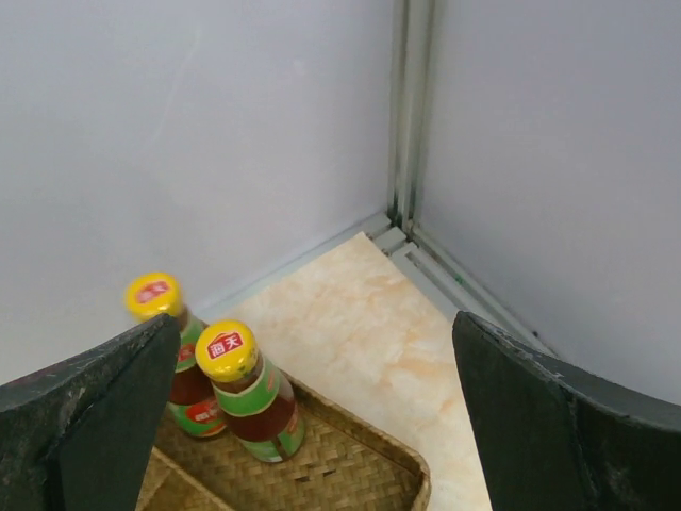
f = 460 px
Please determine whether point (267, 280) is closer to the camera than point (558, 441). (Y/N)
N
Which is the more distant of point (679, 151) and point (515, 306)?
point (515, 306)
I need to know which is nearer the camera, point (630, 307) or point (281, 352).
point (630, 307)
depth of point (417, 294)
Use inches. A rough figure will do.
19 in
distance from point (281, 352) to point (558, 441)? Use inches. A rough figure will do.
15 in
